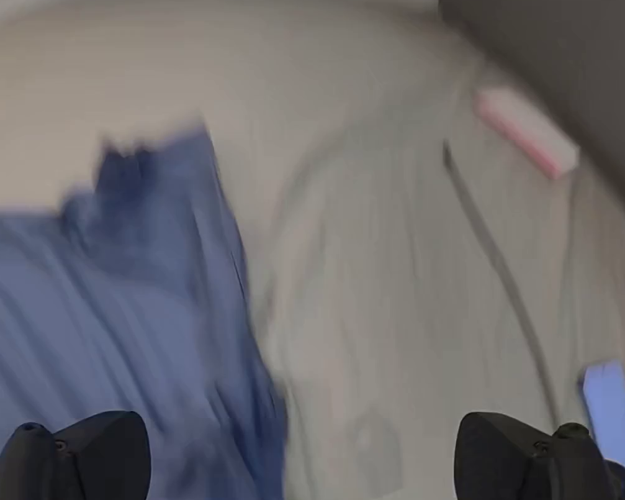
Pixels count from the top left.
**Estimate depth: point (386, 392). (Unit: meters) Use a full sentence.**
The depth of point (386, 392) is 0.275 m.

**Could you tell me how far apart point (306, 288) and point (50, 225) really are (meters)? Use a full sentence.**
The 3D distance between point (306, 288) and point (50, 225) comes to 0.294 m.

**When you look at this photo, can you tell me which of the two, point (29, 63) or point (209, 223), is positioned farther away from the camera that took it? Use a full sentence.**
In this photo, of point (29, 63) and point (209, 223), the more distant one is point (29, 63).

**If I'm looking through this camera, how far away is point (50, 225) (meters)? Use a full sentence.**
In camera coordinates, point (50, 225) has a depth of 0.321 m.

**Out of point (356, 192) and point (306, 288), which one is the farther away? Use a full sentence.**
Between point (306, 288) and point (356, 192), the one that lies farther from the camera is point (356, 192).

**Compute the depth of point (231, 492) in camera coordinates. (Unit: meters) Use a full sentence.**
From the viewpoint of this photo, point (231, 492) is 0.210 m away.

